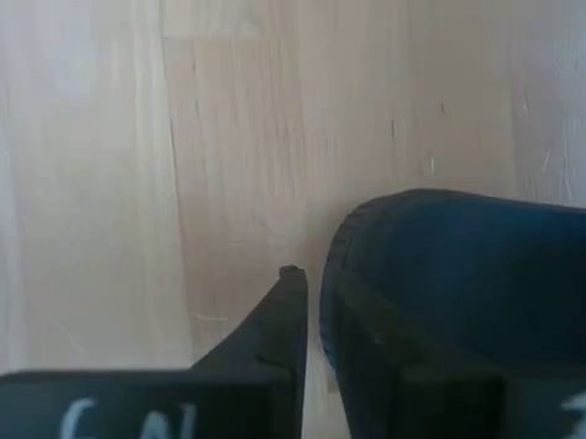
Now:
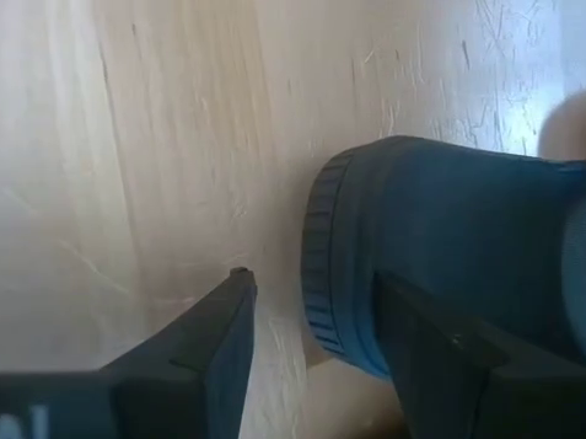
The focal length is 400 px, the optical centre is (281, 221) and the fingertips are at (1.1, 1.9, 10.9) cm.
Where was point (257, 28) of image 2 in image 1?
[300, 98]
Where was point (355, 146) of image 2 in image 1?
[381, 196]
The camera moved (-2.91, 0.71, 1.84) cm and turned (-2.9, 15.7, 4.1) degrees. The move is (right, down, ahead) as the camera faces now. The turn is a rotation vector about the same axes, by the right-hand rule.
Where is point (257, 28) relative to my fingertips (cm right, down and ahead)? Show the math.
In image 1: (300, 98)
Lens distortion: small
With the camera's turn undone = (300, 98) rotated by (2.9, -15.7, -4.1) degrees = (178, 74)
Disparity in x = 178 − 257 = -79 px
Pixels from centre = 178 − 281 = -103 px
Depth = (focal length × move right − pixels from centre × move ahead) / disparity = (400 × (-2.91) − (-103) × 1.84) / (-79) = (-1164 − (-189.52)) / (-79) = -974.48 / (-79) = 12.3 cm
Right of the camera = (x − centre x) × depth / focal length = (257 − 281) × 12.3 / 400 = -0.7 cm
Down from the camera = (y − centre y) × depth / focal length = (28 − 221) × 12.3 / 400 = -5.9 cm
From the fingertips = (right, down, depth) − fingertips = (-0.7, -5.9, 12.3) − (1.1, 1.9, 10.9) = (-1.8, -7.8, 1.4) cm
Between the fingers? no
